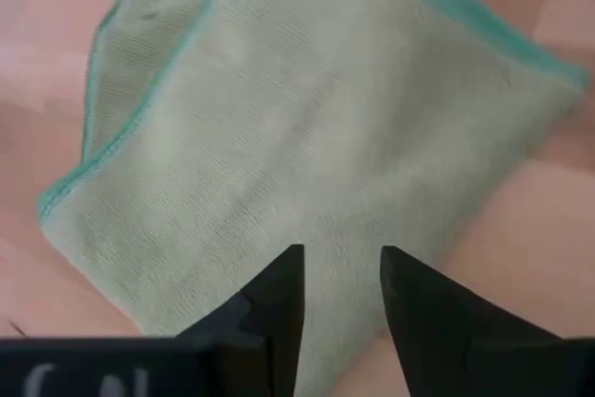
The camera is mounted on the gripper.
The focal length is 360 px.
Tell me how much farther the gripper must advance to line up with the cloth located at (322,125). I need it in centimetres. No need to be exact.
~8 centimetres.

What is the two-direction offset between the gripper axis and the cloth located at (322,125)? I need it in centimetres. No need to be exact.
1 centimetre left and 3 centimetres up.

